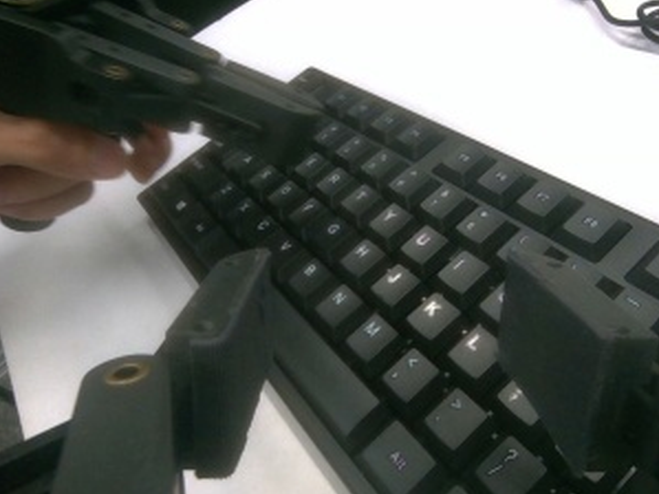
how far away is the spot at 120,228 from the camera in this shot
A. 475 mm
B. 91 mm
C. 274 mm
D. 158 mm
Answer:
C.
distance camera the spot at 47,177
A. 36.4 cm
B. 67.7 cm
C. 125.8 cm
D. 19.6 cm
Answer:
D.
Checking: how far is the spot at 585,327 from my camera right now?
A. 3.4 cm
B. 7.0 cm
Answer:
B.
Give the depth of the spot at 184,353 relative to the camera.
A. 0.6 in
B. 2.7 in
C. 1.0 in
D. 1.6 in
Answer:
B.
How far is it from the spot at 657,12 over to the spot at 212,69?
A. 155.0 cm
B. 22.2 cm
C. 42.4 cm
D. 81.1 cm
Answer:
B.
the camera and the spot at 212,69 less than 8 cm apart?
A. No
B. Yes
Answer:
A.
